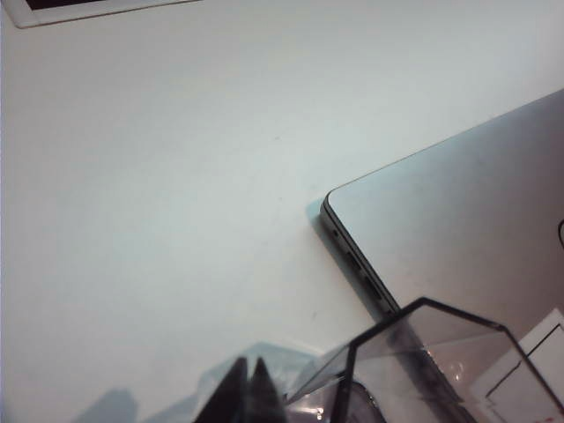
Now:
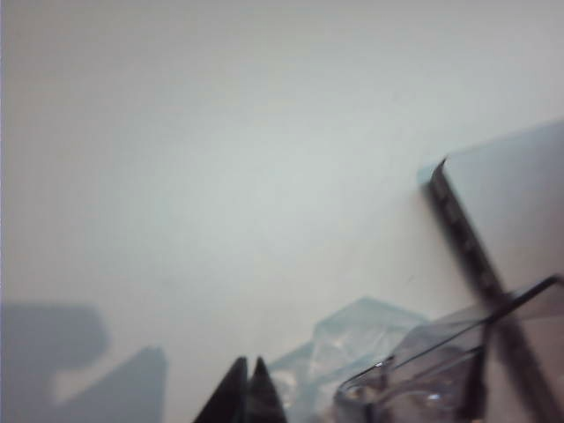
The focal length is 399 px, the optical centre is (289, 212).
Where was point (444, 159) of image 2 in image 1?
[329, 192]
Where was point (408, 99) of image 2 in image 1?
[288, 136]
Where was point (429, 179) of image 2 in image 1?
[318, 213]
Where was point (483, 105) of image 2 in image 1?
[358, 136]
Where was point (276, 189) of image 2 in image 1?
[159, 245]
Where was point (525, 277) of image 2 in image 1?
[418, 297]
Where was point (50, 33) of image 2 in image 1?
out of view
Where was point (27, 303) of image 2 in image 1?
out of view
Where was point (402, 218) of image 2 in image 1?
[297, 256]
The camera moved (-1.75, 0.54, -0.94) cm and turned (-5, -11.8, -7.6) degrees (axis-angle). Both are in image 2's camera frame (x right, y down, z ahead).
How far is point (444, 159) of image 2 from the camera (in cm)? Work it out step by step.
Match in image 1: (329, 192)
Lens distortion: small
With the camera's turn undone = (329, 192) rotated by (5, 11.8, 7.6) degrees = (420, 167)
Shift in x = 420 − 444 = -24 px
Pixels from centre = 420 − 289 = 131 px
Depth = (focal length × move right − pixels from centre × move ahead) ÷ shift = (399 × (-1.75) − 131 × (-0.94)) ÷ (-24) = (-698.25 − (-123.14)) ÷ (-24) = -575.11 ÷ (-24) = 24.0 cm
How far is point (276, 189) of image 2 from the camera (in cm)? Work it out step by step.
Match in image 1: (159, 245)
Lens distortion: small
With the camera's turn undone = (159, 245) rotated by (5, 11.8, 7.6) degrees = (245, 198)
Shift in x = 245 − 276 = -31 px
Pixels from centre = 245 − 289 = -44 px
Depth = (focal length × move right − pixels from centre × move ahead) ÷ shift = (399 × (-1.75) − (-44) × (-0.94)) ÷ (-31) = (-698.25 − 41.36) ÷ (-31) = -739.61 ÷ (-31) = 23.9 cm
